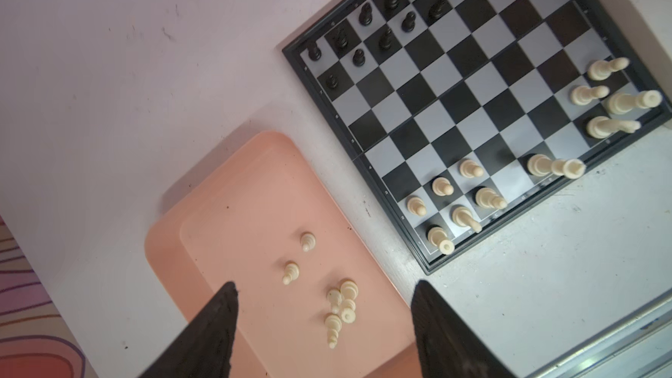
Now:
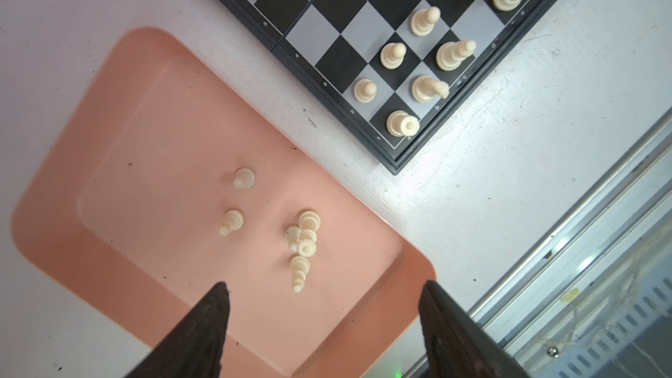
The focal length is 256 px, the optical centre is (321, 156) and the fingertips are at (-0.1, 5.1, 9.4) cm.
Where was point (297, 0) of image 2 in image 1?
[379, 131]
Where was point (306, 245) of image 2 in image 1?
[348, 314]
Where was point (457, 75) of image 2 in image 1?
[490, 212]
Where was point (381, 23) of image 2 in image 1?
[437, 160]
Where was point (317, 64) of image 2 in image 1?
[384, 177]
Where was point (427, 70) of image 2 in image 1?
[467, 203]
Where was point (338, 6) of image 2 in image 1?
[407, 141]
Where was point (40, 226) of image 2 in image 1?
[159, 238]
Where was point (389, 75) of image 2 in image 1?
[436, 199]
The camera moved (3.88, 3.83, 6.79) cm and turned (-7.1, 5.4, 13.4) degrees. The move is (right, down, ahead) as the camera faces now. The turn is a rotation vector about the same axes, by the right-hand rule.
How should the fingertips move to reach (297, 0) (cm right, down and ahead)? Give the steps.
Same point in image 1: (379, 131)
Lens distortion: small, but non-square pixels can throw off triangulation
Depth by eye ~ 17.6 cm
Right of the camera ~ -1.7 cm
Down from the camera ~ -10.0 cm
From the fingertips = (right, down, depth) - fingertips = (-1.7, -10.0, 17.6) - (-0.1, 5.1, 9.4) = (-1.6, -15.1, 8.2) cm
Would closing now pinch that exact spot? no
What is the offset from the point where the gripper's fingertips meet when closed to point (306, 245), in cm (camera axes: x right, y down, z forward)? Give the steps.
Same point in image 1: (348, 314)
Lens distortion: small, but non-square pixels can throw off triangulation
Depth by eye ~ 18.1 cm
Right of the camera ~ -1.1 cm
Down from the camera ~ 5.9 cm
From the fingertips = (right, down, depth) - fingertips = (-1.1, 5.9, 18.1) - (-0.1, 5.1, 9.4) = (-1.0, 0.8, 8.7) cm
Would closing now pinch that exact spot? no
